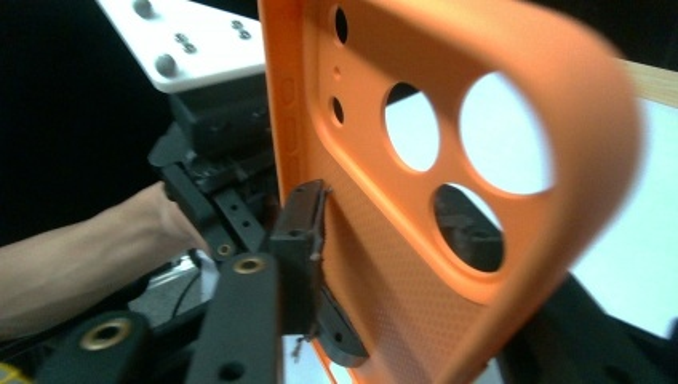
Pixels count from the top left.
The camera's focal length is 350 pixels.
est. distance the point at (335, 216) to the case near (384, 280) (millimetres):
24
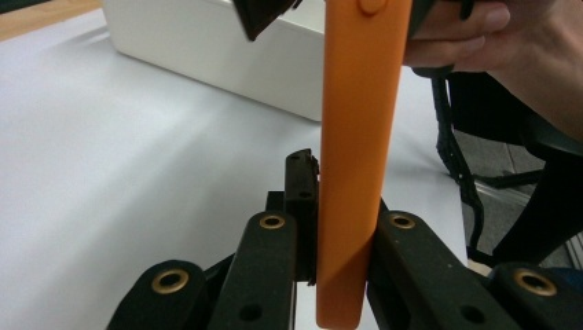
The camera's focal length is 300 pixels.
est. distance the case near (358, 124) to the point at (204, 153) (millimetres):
218
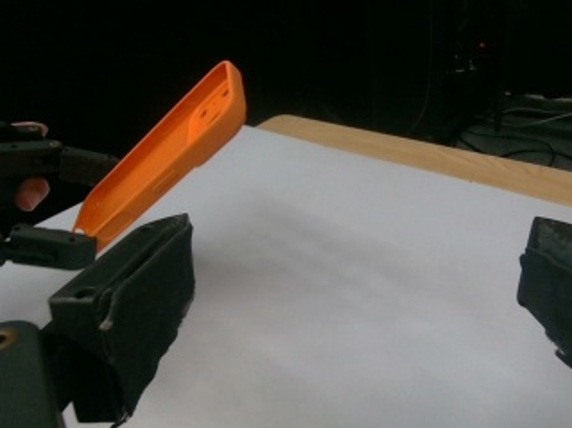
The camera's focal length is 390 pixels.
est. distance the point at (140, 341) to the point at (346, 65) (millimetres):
1531
